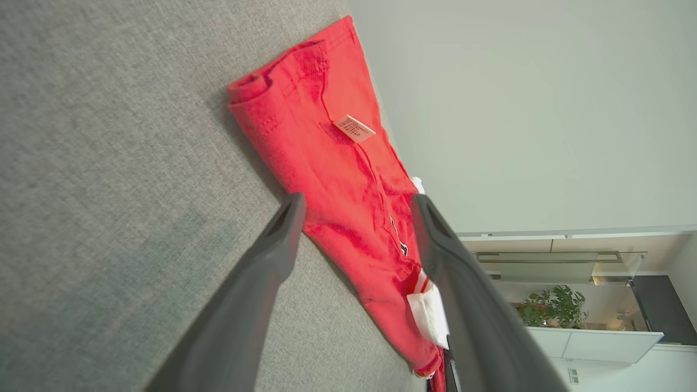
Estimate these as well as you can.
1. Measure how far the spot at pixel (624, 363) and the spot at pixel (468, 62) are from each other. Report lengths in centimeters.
The estimated distance from the spot at pixel (468, 62) to the spot at pixel (624, 363) is 301.6 cm.
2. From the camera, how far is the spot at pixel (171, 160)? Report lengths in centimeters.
From the lens, the spot at pixel (171, 160) is about 11.0 cm away.
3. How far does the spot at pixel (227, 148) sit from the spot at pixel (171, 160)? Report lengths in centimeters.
The 3D distance between the spot at pixel (171, 160) and the spot at pixel (227, 148) comes to 2.7 cm.
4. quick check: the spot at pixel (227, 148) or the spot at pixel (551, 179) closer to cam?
Comparing how far the spot at pixel (227, 148) and the spot at pixel (551, 179) are from the camera, the nearer is the spot at pixel (227, 148).
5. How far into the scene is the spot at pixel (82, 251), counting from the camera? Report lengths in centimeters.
From the lens, the spot at pixel (82, 251) is about 8.7 cm away.
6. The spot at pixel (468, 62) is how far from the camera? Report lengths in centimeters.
The distance from the camera to the spot at pixel (468, 62) is 57.5 cm.
